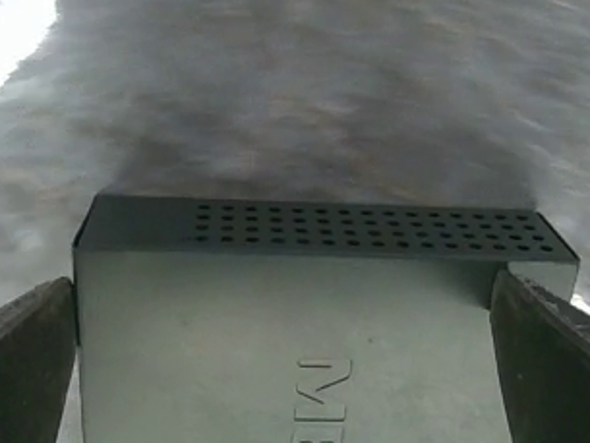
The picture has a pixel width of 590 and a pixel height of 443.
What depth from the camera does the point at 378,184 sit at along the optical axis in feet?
0.549

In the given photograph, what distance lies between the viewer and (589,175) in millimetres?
170

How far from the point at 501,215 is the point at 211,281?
2.66 inches

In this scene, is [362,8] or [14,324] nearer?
[14,324]

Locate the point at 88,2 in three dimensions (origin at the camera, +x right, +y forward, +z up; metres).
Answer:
(-0.040, 0.146, 0.043)

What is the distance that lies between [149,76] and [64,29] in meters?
0.019

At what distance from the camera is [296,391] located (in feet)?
0.518

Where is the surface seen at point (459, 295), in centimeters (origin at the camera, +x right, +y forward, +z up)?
(3.3, 15.2, -1.5)

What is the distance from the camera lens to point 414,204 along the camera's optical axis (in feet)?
0.557

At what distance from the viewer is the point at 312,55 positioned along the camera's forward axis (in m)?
0.154

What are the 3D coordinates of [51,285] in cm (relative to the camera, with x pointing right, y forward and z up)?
(-4.5, 14.0, -1.2)

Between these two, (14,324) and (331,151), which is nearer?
(14,324)

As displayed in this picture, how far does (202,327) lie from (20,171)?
0.170ft

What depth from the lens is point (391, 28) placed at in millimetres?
153

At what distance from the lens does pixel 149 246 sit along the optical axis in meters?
0.145

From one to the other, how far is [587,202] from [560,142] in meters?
0.017

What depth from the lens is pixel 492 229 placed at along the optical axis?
16.3cm

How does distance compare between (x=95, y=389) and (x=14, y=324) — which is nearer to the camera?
(x=14, y=324)

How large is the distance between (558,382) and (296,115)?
0.075 m

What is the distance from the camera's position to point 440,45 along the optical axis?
15.5 centimetres

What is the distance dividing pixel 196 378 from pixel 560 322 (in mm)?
73
